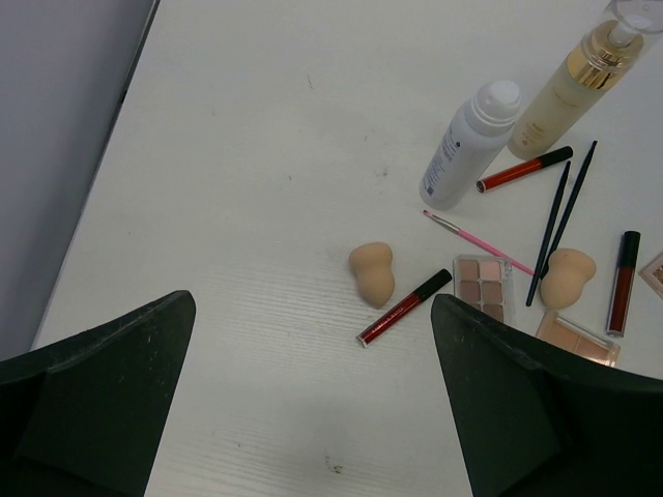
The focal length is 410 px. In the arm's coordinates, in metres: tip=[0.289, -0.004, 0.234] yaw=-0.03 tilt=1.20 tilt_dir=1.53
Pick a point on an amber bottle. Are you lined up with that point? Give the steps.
Amber bottle: at (570, 88)
Where the gripper would land, going straight down: (315, 350)
Gap right in the image ≈ 0.200 m
Gap up in the image ≈ 0.194 m
Image right, in the arm's axes = (cos(yaw), sin(yaw)) = (cos(-0.03), sin(-0.03)) = (1.000, -0.030)
Image up, in the arm's axes = (-sin(yaw), cos(yaw)) = (0.030, 1.000)
Move = gap right × image right + gap up × image up = 0.200 × (1.000, -0.030) + 0.194 × (0.030, 1.000) = (0.206, 0.188) m
Target = tip + move = (0.289, -0.004) + (0.206, 0.188) = (0.495, 0.184) m
Length of the move = √(0.206² + 0.188²) = 0.279 m
Lined up (within 0.02 m)? 0.279 ≥ 0.02, so no
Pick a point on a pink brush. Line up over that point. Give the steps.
Pink brush: at (477, 241)
Where the gripper would land, going straight down: (315, 350)
Gap right in the image ≈ 0.153 m
Gap up in the image ≈ 0.102 m
Image right, in the arm's axes = (cos(yaw), sin(yaw)) = (cos(-0.03), sin(-0.03)) = (1.000, -0.030)
Image up, in the arm's axes = (-sin(yaw), cos(yaw)) = (0.030, 1.000)
Move = gap right × image right + gap up × image up = 0.153 × (1.000, -0.030) + 0.102 × (0.030, 1.000) = (0.156, 0.097) m
Target = tip + move = (0.289, -0.004) + (0.156, 0.097) = (0.445, 0.093) m
Length of the move = √(0.156² + 0.097²) = 0.184 m
Lined up already (within 0.02 m)? 0.184 ≥ 0.02, so no
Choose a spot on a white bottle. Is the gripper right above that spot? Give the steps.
White bottle: at (469, 151)
Where the gripper would land, going straight down: (315, 350)
Gap right in the image ≈ 0.111 m
Gap up in the image ≈ 0.132 m
Image right, in the arm's axes = (cos(yaw), sin(yaw)) = (cos(-0.03), sin(-0.03)) = (1.000, -0.030)
Image up, in the arm's axes = (-sin(yaw), cos(yaw)) = (0.030, 1.000)
Move = gap right × image right + gap up × image up = 0.111 × (1.000, -0.030) + 0.132 × (0.030, 1.000) = (0.115, 0.129) m
Target = tip + move = (0.289, -0.004) + (0.115, 0.129) = (0.404, 0.125) m
Length of the move = √(0.115² + 0.129²) = 0.173 m
Lined up (within 0.02 m)? 0.173 ≥ 0.02, so no
